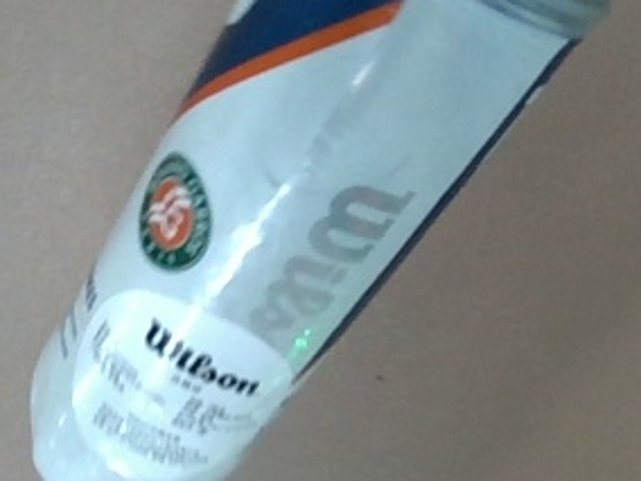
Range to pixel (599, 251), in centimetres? 27.9 cm
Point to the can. (310, 170)
